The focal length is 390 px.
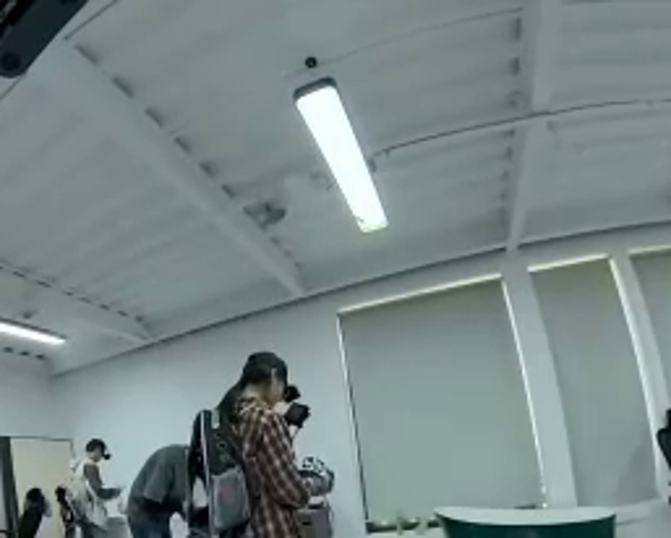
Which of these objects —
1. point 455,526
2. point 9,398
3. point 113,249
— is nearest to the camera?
point 455,526

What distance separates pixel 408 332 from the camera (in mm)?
3549

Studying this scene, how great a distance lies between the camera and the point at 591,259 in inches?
130.11

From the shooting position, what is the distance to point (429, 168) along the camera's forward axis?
9.040ft

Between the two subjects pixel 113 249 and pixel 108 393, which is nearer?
pixel 113 249

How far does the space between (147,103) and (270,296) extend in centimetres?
215.7

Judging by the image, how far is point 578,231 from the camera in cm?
315.4

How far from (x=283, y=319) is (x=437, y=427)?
70.16 inches

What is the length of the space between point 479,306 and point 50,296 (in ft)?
12.637

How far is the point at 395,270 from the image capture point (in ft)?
11.519

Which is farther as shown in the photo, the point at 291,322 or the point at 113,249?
the point at 291,322

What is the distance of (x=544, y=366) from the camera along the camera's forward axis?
3.015 m

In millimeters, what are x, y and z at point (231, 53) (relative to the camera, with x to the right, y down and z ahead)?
(-461, -1042, 1846)

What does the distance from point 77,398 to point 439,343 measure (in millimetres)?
4472

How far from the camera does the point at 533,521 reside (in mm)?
2069

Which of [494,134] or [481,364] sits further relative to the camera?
[481,364]

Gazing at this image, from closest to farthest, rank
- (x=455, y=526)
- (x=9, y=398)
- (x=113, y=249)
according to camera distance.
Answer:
1. (x=455, y=526)
2. (x=113, y=249)
3. (x=9, y=398)

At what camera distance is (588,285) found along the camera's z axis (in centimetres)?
322.9

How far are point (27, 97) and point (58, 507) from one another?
13.429ft

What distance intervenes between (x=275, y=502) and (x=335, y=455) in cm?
220.3

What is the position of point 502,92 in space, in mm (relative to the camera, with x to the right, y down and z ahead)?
(941, -1039, 2255)

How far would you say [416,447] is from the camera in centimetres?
309.5

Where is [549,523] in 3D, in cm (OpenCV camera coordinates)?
(140.0, 147.1, 196.0)
